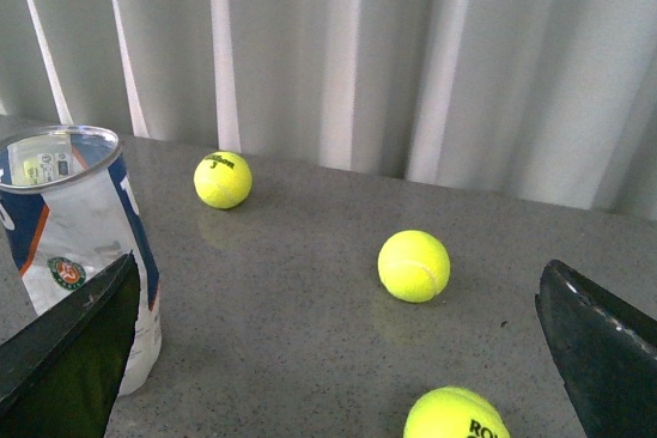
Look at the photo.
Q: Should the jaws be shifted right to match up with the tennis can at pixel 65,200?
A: no
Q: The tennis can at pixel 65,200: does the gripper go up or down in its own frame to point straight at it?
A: down
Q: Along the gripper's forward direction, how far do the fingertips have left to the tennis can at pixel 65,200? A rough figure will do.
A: ~14 centimeters
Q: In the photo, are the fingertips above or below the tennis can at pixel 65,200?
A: below
